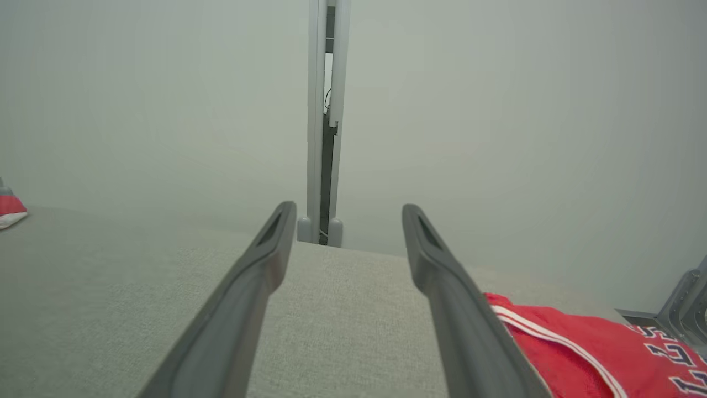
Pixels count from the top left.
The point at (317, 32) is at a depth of 55.3 cm.
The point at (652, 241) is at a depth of 63.1 cm.
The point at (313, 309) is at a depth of 28.3 cm.
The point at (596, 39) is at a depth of 49.2 cm.
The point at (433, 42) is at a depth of 53.7 cm.
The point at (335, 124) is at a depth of 63.1 cm.
